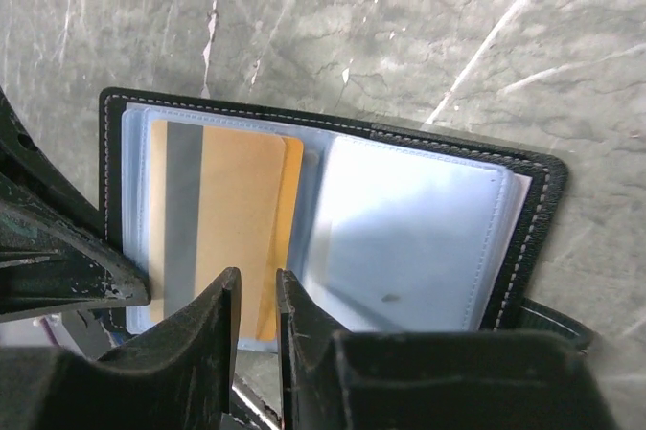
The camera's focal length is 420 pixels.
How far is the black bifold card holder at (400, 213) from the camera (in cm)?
14.3
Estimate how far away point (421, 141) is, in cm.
13.1
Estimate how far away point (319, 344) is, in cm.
8.1
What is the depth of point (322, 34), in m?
0.156
